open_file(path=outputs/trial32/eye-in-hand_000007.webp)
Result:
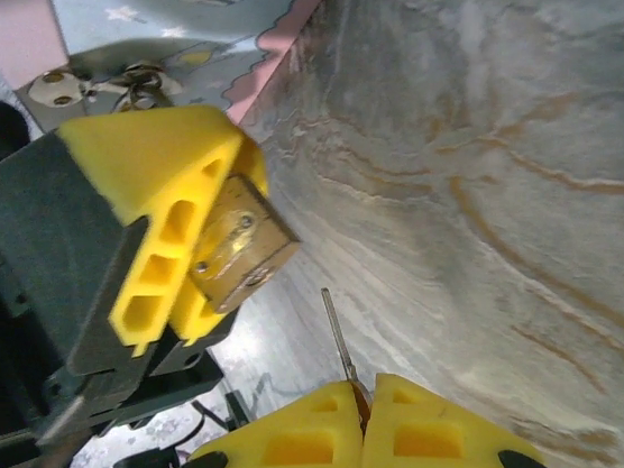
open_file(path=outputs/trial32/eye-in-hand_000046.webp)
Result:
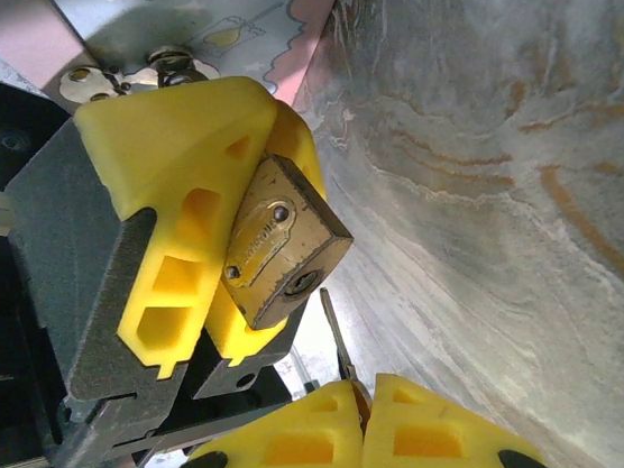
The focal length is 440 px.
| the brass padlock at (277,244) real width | 30 millimetres |
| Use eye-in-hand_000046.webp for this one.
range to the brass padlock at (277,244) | 91 millimetres |
